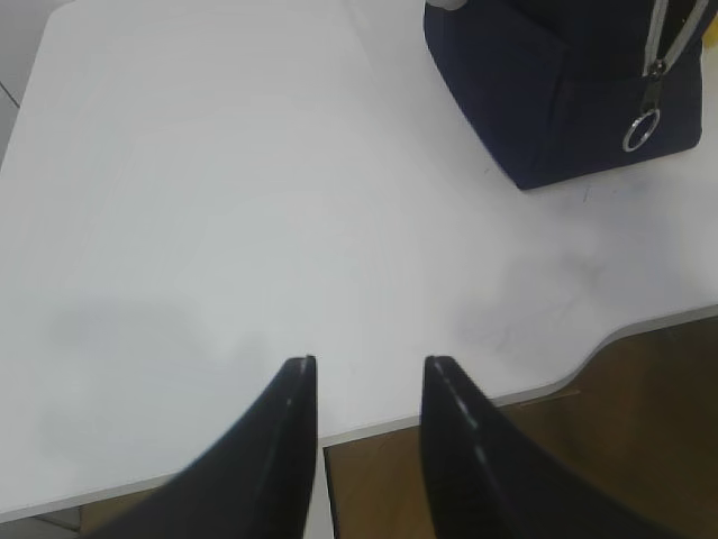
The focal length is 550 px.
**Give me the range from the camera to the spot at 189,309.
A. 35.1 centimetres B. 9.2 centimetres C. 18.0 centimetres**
A

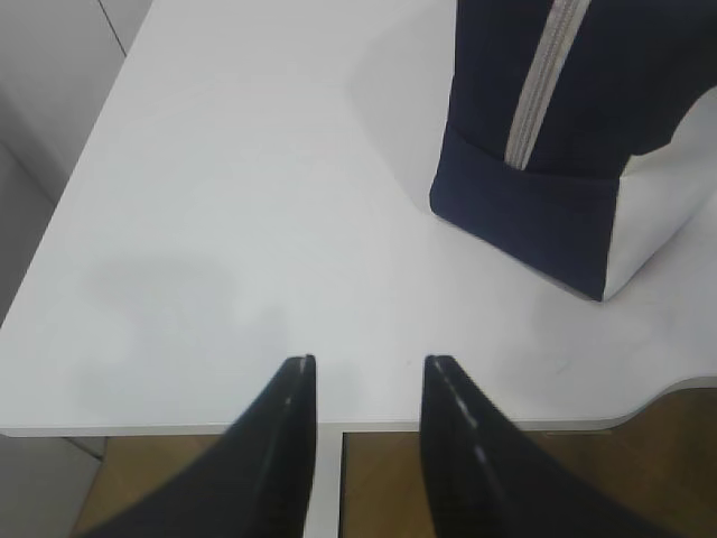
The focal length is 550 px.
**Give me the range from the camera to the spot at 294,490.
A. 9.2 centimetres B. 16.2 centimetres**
A

